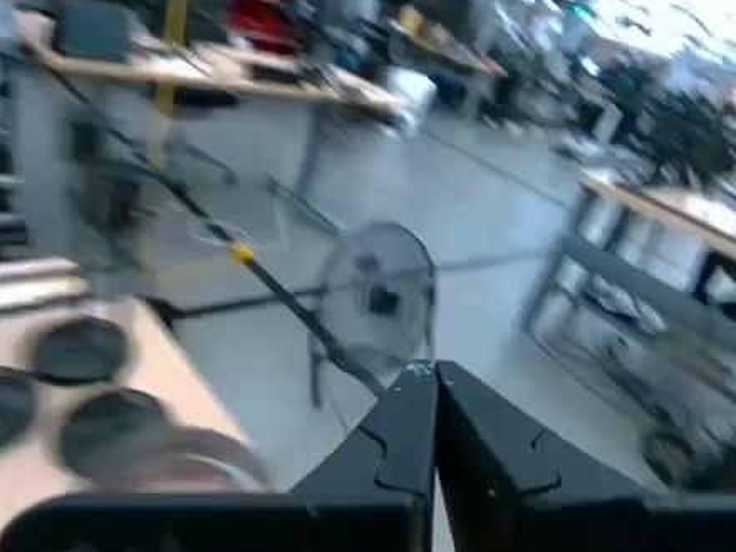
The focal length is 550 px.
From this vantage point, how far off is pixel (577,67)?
Pixel (577,67) sits about 5276 millimeters away.
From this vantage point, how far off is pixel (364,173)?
Pixel (364,173) sits about 4047 millimeters away.
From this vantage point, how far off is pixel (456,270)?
Pixel (456,270) sits about 3128 millimeters away.
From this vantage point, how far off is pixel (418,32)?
Pixel (418,32) sits about 5195 millimeters away.
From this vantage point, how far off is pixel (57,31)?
Pixel (57,31) sits about 1874 millimeters away.
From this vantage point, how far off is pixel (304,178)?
Pixel (304,178) sits about 3241 millimeters away.
